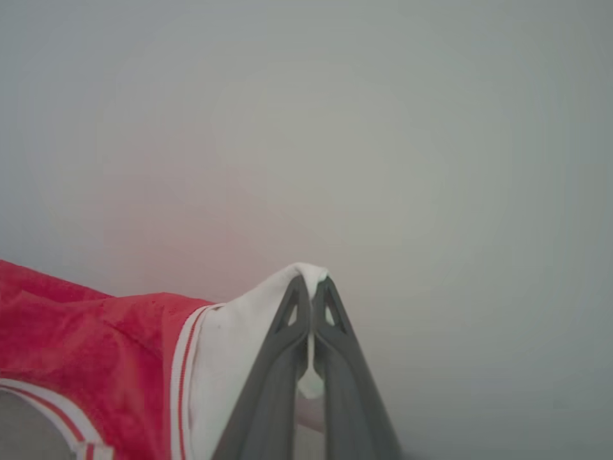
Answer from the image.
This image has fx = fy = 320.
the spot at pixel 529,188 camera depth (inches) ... 8
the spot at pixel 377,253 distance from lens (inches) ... 10
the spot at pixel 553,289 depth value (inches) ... 9
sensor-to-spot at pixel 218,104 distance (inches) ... 9
